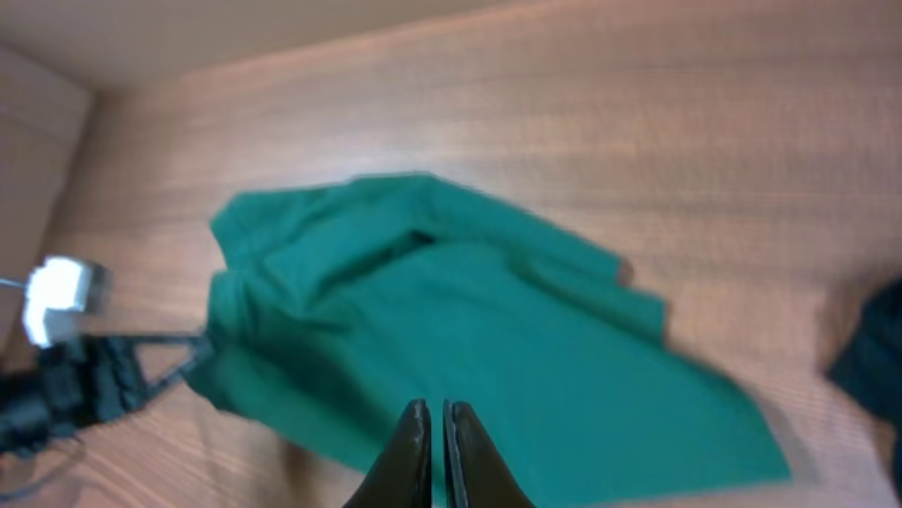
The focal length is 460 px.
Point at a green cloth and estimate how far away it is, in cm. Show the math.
Position in the image: (402, 294)
Edges: (227, 265), (783, 457)
Size in pixels = sqrt((783 - 227)^2 + (457 - 265)^2) = 588 px
True size ≈ 54.8 cm
Distance from the camera = focal length * true size / size in pixels = 460 * 54.8 / 588 = 42.9 cm
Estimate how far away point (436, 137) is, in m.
0.481
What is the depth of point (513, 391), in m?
0.368
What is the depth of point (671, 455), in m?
0.312
